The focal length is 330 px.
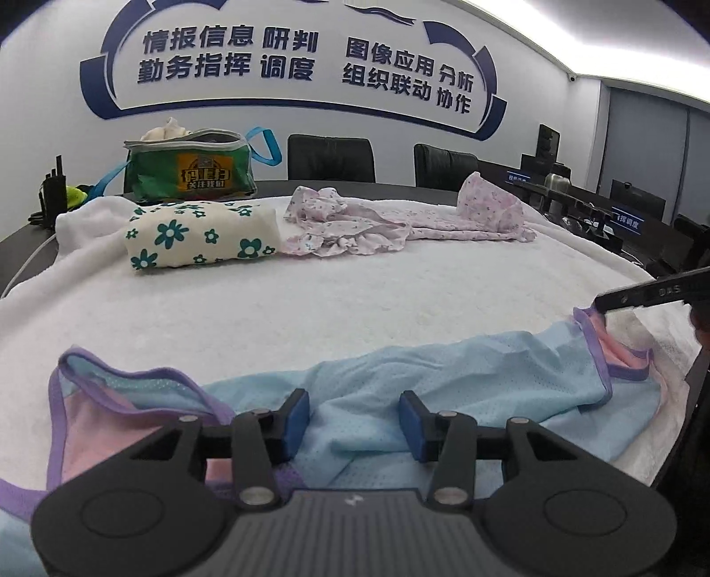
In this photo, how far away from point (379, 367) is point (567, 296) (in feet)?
1.077

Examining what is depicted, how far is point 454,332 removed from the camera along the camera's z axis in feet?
0.833

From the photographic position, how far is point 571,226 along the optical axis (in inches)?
33.83

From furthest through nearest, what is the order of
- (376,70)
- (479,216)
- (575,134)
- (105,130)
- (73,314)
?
(575,134)
(376,70)
(105,130)
(479,216)
(73,314)

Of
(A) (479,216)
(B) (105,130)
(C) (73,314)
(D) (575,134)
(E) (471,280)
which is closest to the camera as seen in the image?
(C) (73,314)

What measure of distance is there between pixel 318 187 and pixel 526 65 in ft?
11.915

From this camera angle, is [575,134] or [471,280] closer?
[471,280]

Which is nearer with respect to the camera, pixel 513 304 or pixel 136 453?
pixel 136 453

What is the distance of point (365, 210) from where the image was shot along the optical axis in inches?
20.74

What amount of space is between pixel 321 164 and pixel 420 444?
171.9 centimetres

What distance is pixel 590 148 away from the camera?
292.6cm

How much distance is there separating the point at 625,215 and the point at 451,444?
8.671 feet

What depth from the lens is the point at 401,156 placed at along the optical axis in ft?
8.877

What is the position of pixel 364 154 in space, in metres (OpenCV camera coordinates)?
(0.046, -0.911, 1.637)

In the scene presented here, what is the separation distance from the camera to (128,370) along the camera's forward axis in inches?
6.70

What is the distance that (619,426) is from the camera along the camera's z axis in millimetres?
158

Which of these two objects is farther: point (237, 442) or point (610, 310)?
point (610, 310)

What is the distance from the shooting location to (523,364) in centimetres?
18.1

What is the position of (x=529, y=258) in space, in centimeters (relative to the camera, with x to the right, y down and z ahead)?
(28.5, -10.5, 48.4)

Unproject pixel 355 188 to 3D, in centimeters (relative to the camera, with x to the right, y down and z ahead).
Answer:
(-0.1, -39.2, 91.9)

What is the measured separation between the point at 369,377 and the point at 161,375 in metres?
0.107

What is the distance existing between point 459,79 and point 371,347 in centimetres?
336.8

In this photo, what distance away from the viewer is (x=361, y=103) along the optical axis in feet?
7.581
